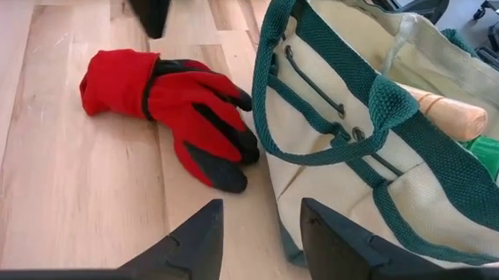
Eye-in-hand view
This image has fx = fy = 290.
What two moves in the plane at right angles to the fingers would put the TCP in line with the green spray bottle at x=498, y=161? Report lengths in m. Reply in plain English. Shift it 0.127 m right and 0.003 m up.
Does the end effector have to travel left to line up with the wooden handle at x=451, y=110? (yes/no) No.
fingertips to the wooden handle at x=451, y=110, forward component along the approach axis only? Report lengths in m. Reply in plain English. It's 0.039 m.
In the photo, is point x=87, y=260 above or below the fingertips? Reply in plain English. In the photo, point x=87, y=260 is below the fingertips.
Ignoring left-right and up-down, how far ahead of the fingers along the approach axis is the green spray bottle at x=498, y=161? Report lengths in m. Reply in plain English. 0.044 m.
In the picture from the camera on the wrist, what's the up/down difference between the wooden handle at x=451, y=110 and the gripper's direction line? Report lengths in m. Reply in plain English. About 0.031 m up.
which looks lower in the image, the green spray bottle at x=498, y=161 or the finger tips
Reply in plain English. In the image, the finger tips appear lower than the green spray bottle at x=498, y=161.
